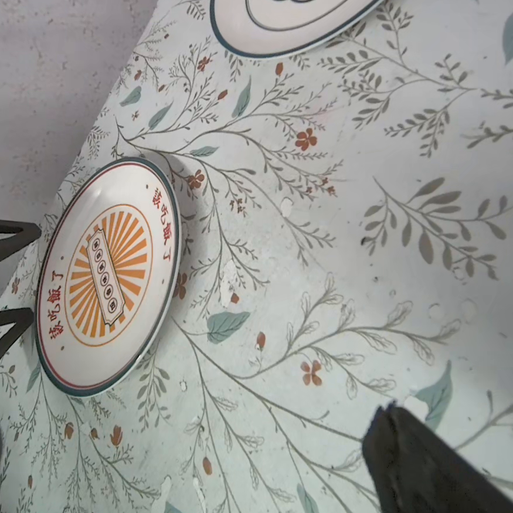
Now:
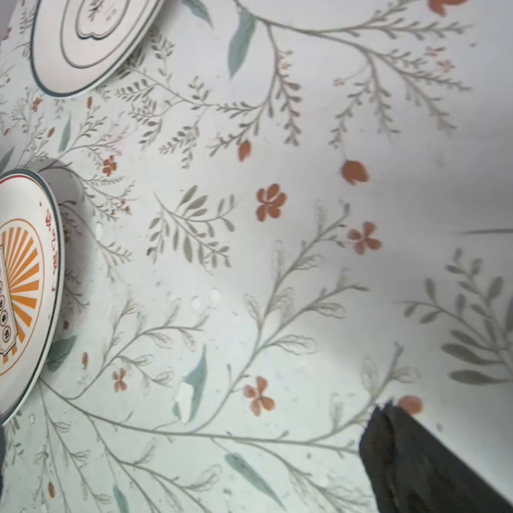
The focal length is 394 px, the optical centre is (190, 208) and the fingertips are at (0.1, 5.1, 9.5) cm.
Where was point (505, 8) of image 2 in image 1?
out of view
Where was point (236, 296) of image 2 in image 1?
[506, 315]
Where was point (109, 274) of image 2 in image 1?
[300, 256]
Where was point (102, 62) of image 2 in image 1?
[307, 26]
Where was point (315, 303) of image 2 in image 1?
out of view
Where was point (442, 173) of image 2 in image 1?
out of view
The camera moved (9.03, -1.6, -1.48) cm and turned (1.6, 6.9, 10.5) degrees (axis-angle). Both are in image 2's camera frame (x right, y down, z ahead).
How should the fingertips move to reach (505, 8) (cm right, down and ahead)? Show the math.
In image 1: out of view, so can't triangulate
Depth: about 14.4 cm
Right of the camera: about 11.6 cm
Down from the camera: about -6.8 cm
Offset = (right, down, depth) - fingertips = (11.6, -6.8, 14.4) - (0.1, 5.1, 9.5) = (11.5, -11.9, 4.9) cm
Between the fingers? no
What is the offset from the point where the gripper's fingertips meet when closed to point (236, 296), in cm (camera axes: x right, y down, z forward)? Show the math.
In image 1: (506, 315)
Lens distortion: small
Without the rotation = (506, 315) rotated by (-1.6, -6.9, -10.5) degrees = (450, 266)
Shift in x = 450 - 236 = 214 px
Pixels from centre = 450 - 190 = 260 px
Depth = (focal length * move right - pixels from centre * move ahead) / shift = (394 * 9.03 - 260 * (-1.48)) / 214 = (3557.82 - (-384.8)) / 214 = 3942.62 / 214 = 18.4 cm
Right of the camera: about 2.1 cm
Down from the camera: about 3.8 cm
Offset = (right, down, depth) - fingertips = (2.1, 3.8, 18.4) - (0.1, 5.1, 9.5) = (2.0, -1.3, 8.9) cm
Between the fingers? no
